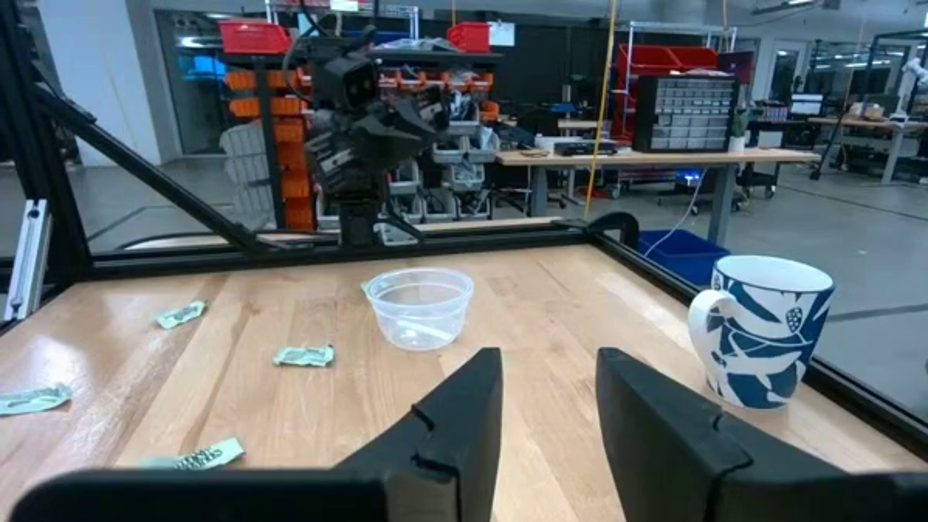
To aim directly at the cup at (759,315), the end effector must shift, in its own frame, down.
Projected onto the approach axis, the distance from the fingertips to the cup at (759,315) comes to 0.24 meters.
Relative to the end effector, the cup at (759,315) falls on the right.
